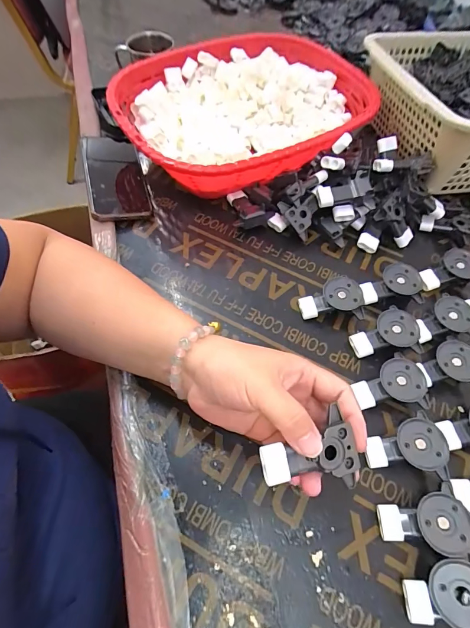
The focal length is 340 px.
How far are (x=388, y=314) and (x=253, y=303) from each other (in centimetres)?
14.7

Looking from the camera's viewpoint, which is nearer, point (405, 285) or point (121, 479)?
point (121, 479)

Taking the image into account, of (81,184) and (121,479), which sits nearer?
(121,479)

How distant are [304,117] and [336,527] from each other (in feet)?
1.750

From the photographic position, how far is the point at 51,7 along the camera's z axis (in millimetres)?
1062

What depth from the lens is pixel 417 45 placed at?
53.1cm

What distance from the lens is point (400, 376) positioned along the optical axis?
1.101 ft

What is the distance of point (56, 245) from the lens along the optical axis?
0.354m

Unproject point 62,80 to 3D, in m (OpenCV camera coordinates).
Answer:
(-0.642, -0.866, 1.278)

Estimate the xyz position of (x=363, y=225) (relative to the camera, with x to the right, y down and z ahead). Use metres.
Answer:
(0.169, -0.117, 0.452)

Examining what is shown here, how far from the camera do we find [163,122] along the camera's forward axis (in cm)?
49.7

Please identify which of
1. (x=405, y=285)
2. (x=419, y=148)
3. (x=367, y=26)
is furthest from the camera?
(x=367, y=26)

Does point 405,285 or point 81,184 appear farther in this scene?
point 81,184

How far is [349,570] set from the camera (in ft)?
0.912

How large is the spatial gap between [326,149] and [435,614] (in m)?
0.464

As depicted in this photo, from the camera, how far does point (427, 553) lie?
287mm

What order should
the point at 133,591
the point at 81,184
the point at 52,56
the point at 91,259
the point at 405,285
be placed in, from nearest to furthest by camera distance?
the point at 133,591 < the point at 91,259 < the point at 405,285 < the point at 52,56 < the point at 81,184

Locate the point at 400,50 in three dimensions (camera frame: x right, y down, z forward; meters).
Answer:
(0.252, -0.401, 0.525)

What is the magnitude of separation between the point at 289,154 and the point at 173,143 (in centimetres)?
17.1

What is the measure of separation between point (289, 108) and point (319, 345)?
0.380 metres

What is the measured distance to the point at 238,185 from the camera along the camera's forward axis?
443mm

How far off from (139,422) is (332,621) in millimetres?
220

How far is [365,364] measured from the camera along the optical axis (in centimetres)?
36.9
